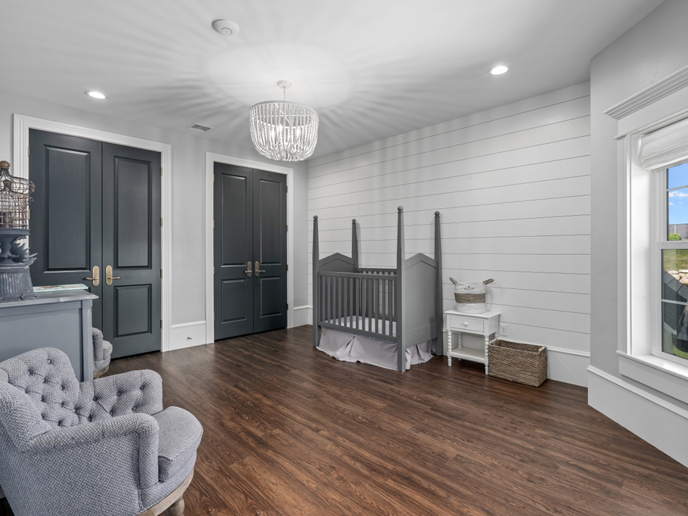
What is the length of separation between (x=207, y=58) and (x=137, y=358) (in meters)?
3.09

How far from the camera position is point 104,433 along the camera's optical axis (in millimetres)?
1235

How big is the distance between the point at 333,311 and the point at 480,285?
1592 mm

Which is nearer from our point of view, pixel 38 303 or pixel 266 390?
pixel 38 303

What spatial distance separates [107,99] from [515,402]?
4320 millimetres

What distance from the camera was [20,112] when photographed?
131 inches

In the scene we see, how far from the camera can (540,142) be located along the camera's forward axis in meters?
3.24

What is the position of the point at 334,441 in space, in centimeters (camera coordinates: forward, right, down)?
(219, -6, 110)

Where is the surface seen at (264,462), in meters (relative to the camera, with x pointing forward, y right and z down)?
(1.98, -0.43, 1.10)

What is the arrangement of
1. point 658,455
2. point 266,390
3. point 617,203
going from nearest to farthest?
point 658,455
point 617,203
point 266,390

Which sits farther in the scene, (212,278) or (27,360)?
(212,278)

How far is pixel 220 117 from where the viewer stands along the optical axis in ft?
12.5

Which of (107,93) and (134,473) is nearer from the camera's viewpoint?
(134,473)

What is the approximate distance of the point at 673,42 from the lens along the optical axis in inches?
79.0

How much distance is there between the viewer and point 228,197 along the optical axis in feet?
15.4

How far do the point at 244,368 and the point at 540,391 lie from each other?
2.63 m

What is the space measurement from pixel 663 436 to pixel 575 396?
30.0 inches

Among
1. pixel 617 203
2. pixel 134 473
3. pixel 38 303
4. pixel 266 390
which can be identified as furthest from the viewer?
pixel 266 390

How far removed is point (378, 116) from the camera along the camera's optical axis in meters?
3.79

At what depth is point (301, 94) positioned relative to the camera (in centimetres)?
326

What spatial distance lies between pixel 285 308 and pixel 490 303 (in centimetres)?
288

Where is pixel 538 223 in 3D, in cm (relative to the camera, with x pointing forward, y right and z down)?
(324, 173, -31)

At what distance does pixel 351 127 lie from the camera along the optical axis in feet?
13.5
